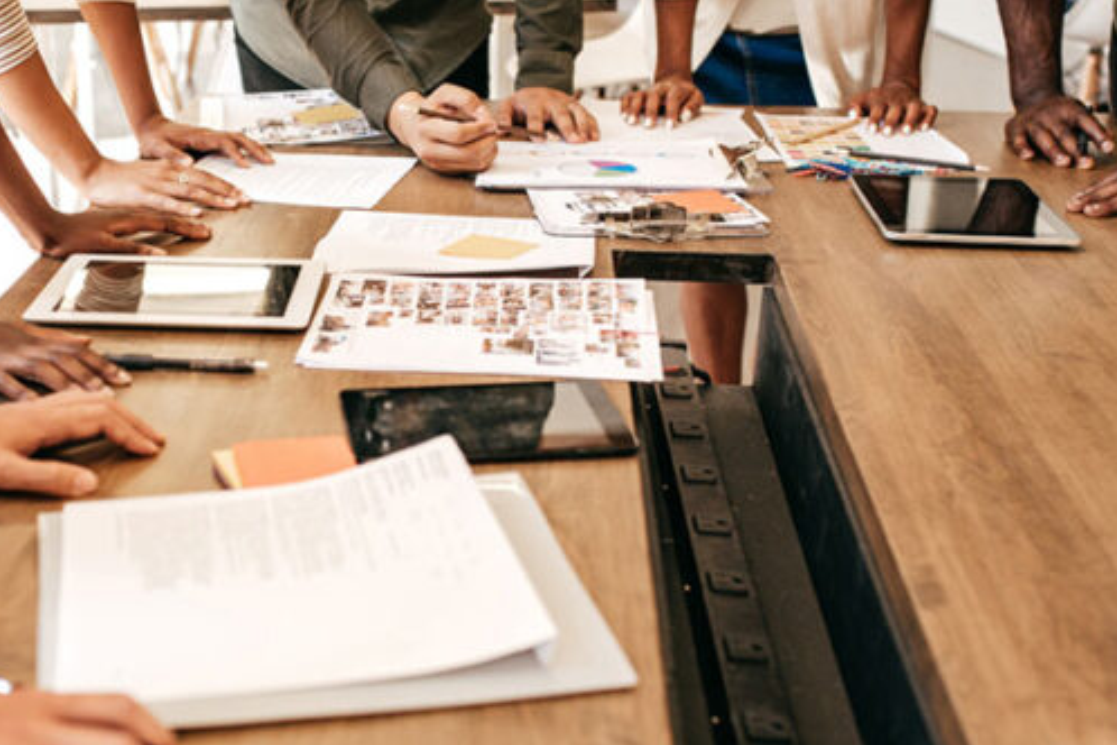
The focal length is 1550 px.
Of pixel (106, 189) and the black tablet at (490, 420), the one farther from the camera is pixel (106, 189).
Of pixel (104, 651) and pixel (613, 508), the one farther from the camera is pixel (613, 508).
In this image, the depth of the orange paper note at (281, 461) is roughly 111.4cm.
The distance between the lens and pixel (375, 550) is 99.5cm.
